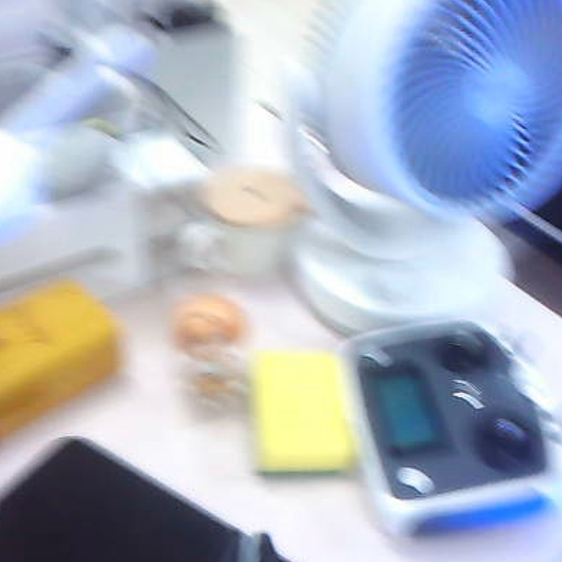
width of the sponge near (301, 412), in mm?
74 mm

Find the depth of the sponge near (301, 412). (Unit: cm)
49.7 cm

